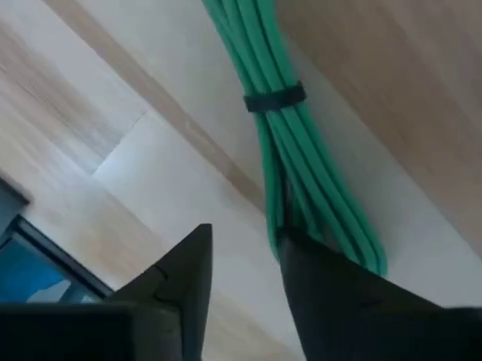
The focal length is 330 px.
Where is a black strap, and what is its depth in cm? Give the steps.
Location: (274, 98)
Opposite edges: (246, 107), (304, 91)
Span in pixels = √((304 - 246)² + (107 - 91)²) = 60 px
Physical span ≈ 1.5 cm
Depth = focal length · physical span / span in pixels = 330 · 1.5 / 60 = 8.2 cm
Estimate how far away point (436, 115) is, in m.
0.077
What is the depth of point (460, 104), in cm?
7.5
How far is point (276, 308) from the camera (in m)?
0.137
